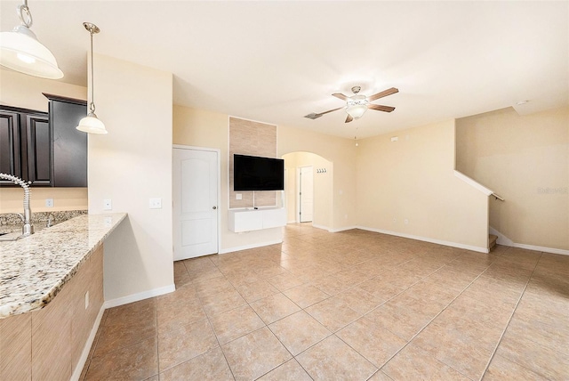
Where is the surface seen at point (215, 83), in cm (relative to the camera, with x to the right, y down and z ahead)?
(-100, -156, 300)

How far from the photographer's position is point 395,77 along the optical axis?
9.29ft

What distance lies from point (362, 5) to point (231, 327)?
10.4ft

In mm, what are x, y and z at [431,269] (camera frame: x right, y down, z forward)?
(2458, 1314, 3457)

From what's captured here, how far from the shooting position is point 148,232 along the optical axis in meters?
2.61

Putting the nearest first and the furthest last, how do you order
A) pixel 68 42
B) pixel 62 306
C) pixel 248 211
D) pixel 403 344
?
pixel 62 306 < pixel 403 344 < pixel 68 42 < pixel 248 211

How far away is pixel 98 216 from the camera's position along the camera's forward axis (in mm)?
2217

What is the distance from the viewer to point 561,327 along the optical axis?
205 cm

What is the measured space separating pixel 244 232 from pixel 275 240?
842 millimetres

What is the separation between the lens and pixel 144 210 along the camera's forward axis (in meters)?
2.57

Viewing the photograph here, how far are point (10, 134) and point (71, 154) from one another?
0.68m

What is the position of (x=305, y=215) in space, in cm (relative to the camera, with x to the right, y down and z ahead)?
(79, 96, 784)

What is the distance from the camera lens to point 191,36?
2102 millimetres

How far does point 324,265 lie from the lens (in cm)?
364

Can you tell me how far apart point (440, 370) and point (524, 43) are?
3233 mm

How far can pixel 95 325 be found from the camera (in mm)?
2008

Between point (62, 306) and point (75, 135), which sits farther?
point (75, 135)

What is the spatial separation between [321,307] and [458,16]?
10.4ft

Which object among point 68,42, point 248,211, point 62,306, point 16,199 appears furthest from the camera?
point 248,211

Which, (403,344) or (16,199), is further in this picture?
(16,199)

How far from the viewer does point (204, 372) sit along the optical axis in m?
1.58

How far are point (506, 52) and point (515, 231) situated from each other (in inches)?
173

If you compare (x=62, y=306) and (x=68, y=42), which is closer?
(x=62, y=306)
